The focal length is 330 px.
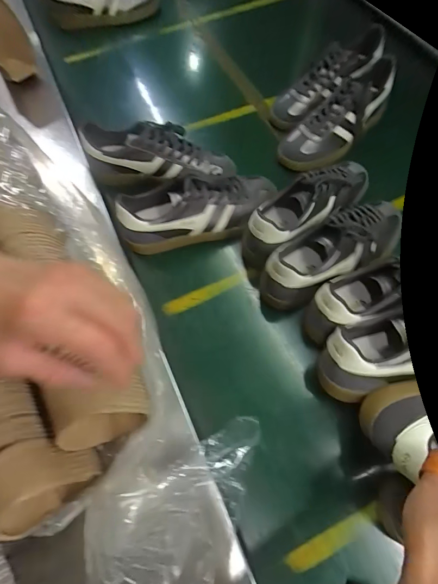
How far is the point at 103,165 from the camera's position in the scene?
59.5 centimetres

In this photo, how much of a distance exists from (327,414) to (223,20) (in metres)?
0.975

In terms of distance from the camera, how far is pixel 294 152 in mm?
603

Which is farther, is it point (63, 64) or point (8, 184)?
point (63, 64)

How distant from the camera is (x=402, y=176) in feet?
1.959

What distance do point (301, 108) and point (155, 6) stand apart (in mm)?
547

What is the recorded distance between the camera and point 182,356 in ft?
1.570

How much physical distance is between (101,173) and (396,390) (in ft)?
1.953

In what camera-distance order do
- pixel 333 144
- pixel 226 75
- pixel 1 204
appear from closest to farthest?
pixel 1 204 < pixel 333 144 < pixel 226 75

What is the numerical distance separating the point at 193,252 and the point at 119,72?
53.1 centimetres

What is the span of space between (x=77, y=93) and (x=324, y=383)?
88.1cm

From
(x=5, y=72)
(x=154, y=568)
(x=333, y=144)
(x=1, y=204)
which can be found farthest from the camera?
(x=5, y=72)

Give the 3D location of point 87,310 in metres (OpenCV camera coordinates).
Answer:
(-0.078, 0.011, 0.195)

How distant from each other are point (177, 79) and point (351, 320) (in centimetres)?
100.8

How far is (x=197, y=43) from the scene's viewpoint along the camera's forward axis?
92.0cm

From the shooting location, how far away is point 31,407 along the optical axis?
301mm

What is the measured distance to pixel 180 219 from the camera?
510 millimetres

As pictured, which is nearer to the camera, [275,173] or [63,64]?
[275,173]

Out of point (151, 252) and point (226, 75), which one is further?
point (226, 75)

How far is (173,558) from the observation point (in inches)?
12.55

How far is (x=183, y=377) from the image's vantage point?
1.559 feet

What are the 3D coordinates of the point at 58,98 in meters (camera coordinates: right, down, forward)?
(-0.341, -0.411, 0.695)

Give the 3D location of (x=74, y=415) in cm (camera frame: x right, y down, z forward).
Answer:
(-11.7, 10.0, 26.6)
